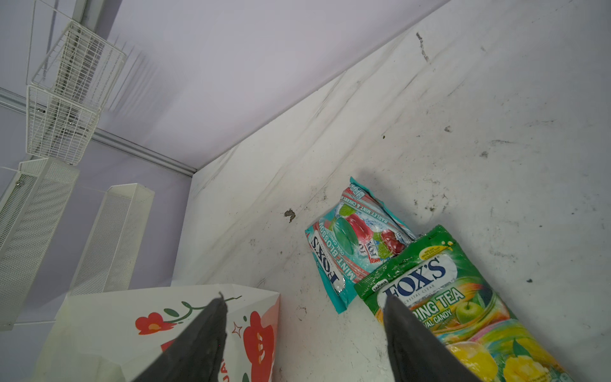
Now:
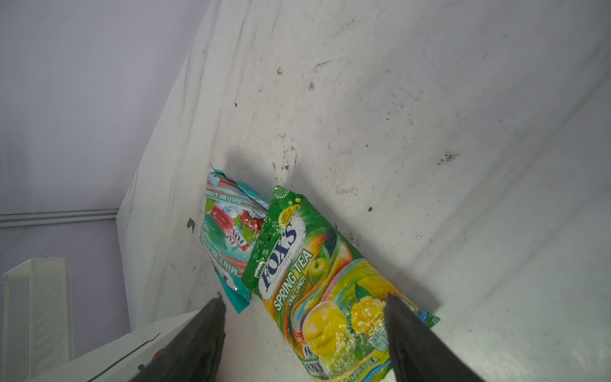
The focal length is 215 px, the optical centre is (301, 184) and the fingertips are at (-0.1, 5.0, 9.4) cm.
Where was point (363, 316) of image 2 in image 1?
[520, 371]
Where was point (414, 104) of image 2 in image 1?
[609, 213]
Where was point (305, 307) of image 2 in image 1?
[445, 338]
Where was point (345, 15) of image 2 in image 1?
[543, 113]
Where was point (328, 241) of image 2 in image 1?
[483, 291]
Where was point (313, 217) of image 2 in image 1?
[466, 264]
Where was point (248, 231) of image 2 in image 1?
[384, 248]
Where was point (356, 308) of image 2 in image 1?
[512, 361]
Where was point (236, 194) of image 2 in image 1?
[382, 214]
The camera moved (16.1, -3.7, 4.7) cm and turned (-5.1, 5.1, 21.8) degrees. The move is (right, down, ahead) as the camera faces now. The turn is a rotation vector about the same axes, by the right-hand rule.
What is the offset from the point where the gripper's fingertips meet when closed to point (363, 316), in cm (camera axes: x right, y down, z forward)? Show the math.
In image 1: (520, 371)
Lens distortion: small
Corrected for the turn = (520, 371) rotated by (5.1, -5.1, -21.8) degrees = (517, 250)
Disparity in x = 517 - 363 = 154 px
Pixels from centre = 517 - 301 = 216 px
Depth = (focal length * move right - pixels from centre * move ahead) / disparity = (215 * 16.1 - 216 * 4.7) / 154 = (3461.5 - 1015.2) / 154 = 2446.3 / 154 = 15.9 cm
Right of the camera ≈ 4.5 cm
Down from the camera ≈ 9.2 cm
From the fingertips = (right, down, depth) - fingertips = (4.5, 9.2, 15.9) - (-0.1, 5.0, 9.4) = (4.6, 4.2, 6.5) cm
If I closed now, would that point be between the fingertips? no
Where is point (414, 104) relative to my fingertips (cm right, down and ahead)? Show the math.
In image 1: (609, 213)
Lens distortion: small
Corrected for the turn = (609, 213) rotated by (5.1, -5.1, -21.8) degrees = (548, 90)
Disparity in x = 548 - 414 = 134 px
Pixels from centre = 548 - 301 = 247 px
Depth = (focal length * move right - pixels from centre * move ahead) / disparity = (215 * 16.1 - 247 * 4.7) / 134 = (3461.5 - 1160.9) / 134 = 2300.6 / 134 = 17.2 cm
Right of the camera ≈ 9.0 cm
Down from the camera ≈ -6.0 cm
From the fingertips = (right, down, depth) - fingertips = (9.0, -6.0, 17.2) - (-0.1, 5.0, 9.4) = (9.1, -11.0, 7.8) cm
If I closed now, would that point be between the fingertips? no
